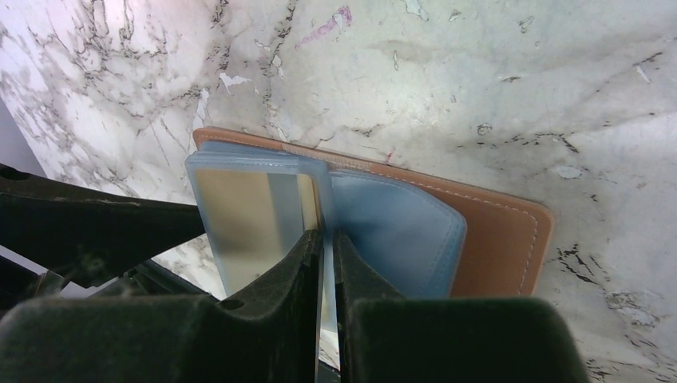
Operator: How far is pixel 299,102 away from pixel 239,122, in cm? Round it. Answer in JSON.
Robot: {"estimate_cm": 4}
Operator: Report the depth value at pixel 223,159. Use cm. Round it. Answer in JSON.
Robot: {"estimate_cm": 15}
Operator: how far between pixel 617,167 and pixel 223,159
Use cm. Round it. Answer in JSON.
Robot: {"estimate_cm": 14}
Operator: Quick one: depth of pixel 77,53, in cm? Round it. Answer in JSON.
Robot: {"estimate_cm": 24}
